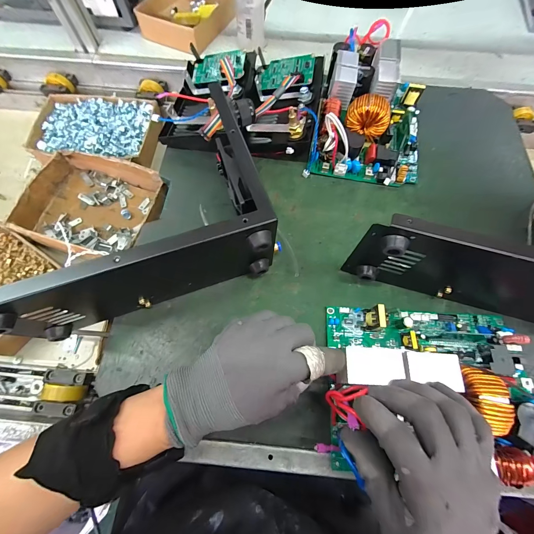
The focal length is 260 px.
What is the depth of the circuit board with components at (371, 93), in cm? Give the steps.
Edge pixels: (378, 19), (378, 184)
Real size ~ 26.0 cm
Size in pixels = 184 - 19 = 165 px
Distance = focal length * real size / size in pixels = 260 * 26.0 / 165 = 41.0 cm
